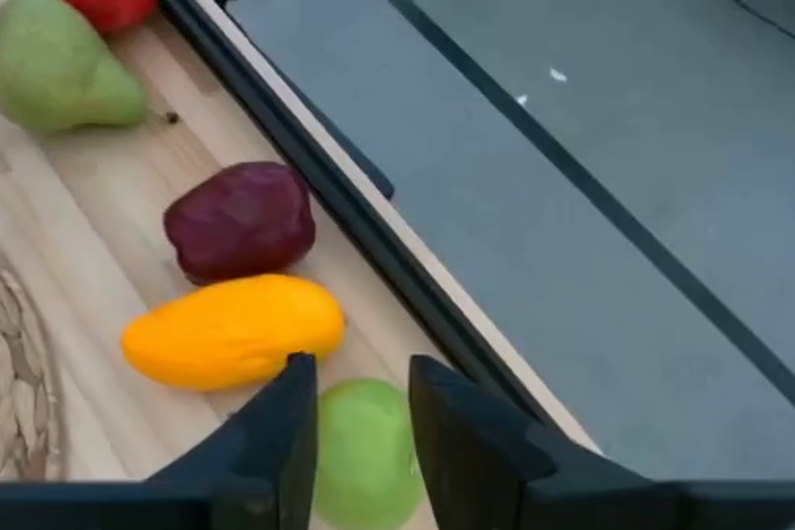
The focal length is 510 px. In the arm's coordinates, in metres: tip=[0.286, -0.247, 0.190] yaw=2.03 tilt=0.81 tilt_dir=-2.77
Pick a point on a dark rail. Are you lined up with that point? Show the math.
Dark rail: pixel (341, 187)
Where the gripper would land if it went straight down: (311, 468)
Error right in the picture ≈ 0.015 m
Error up in the picture ≈ 0.171 m
Picture right, in the arm's axes = (cos(yaw), sin(yaw)) = (cos(2.03), sin(2.03)) = (-0.443, 0.896)
Picture up, in the arm's axes = (-sin(yaw), cos(yaw)) = (-0.896, -0.443)
Move = error right × picture right + error up × picture up = 0.015 × (-0.443, 0.896) + 0.171 × (-0.896, -0.443) = (-0.160, -0.062) m
New position = tip + move = (0.286, -0.247) + (-0.160, -0.062) = (0.126, -0.309) m
Length of the move = √((-0.160)² + (-0.062)²) = 0.172 m
Lined up (within 0.02 m)? 0.172 ≥ 0.02, so no
